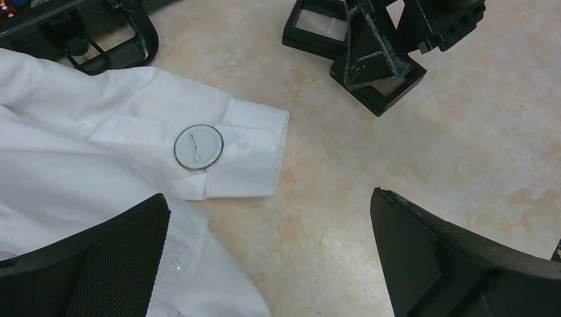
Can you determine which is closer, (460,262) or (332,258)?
(460,262)

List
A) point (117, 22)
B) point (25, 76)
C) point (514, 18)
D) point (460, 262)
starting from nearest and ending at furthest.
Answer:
point (460, 262) → point (25, 76) → point (117, 22) → point (514, 18)

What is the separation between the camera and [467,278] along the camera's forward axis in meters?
0.08

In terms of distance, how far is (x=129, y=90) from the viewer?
0.31 metres

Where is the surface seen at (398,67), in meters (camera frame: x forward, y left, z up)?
(0.265, -0.089, 0.069)

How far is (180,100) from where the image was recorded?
0.32m

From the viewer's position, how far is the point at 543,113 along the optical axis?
366mm

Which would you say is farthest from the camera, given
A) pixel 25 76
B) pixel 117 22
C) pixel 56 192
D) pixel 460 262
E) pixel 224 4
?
pixel 224 4

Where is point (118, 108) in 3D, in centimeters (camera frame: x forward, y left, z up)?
(30.2, 14.2, 4.4)

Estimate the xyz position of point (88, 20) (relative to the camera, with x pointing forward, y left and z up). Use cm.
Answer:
(31.9, 18.0, 13.0)

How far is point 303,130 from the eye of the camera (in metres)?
0.33

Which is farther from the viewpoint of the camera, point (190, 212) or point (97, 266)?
point (190, 212)

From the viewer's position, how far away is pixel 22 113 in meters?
0.28

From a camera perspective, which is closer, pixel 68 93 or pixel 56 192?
pixel 56 192

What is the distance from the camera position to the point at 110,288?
0.09 meters

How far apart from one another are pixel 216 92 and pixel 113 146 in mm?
102

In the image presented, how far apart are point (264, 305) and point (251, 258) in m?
0.04

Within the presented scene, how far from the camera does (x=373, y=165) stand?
12.57 inches

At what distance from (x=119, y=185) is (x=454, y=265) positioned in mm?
204

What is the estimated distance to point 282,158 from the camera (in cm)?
30.9

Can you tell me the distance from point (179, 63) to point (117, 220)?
10.69 inches

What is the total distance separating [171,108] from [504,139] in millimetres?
324

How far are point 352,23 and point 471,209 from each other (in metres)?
0.19
